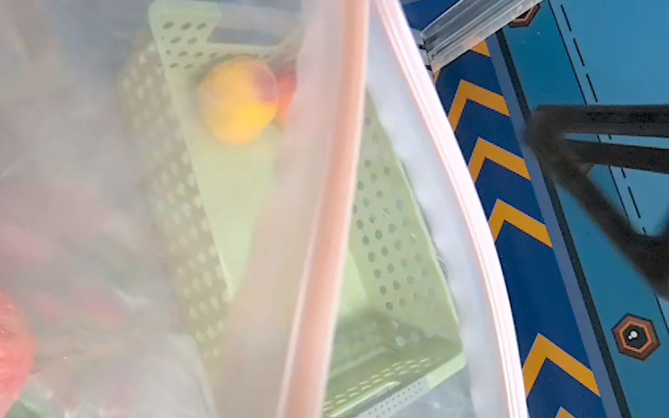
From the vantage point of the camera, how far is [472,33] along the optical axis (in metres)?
0.80

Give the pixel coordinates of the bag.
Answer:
(320, 111)

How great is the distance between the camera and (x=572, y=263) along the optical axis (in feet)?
2.34

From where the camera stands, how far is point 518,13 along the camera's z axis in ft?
2.51

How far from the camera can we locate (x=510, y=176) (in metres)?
0.77

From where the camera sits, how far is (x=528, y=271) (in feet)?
2.46

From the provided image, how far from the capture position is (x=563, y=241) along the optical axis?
72.1cm

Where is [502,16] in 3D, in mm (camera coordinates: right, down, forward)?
(212, -233, 771)

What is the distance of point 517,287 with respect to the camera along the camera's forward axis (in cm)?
75.7

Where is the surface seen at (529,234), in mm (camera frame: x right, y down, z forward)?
(240, 31, 751)

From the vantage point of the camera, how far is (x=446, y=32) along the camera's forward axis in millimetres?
814

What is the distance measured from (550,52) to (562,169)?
55.8 cm
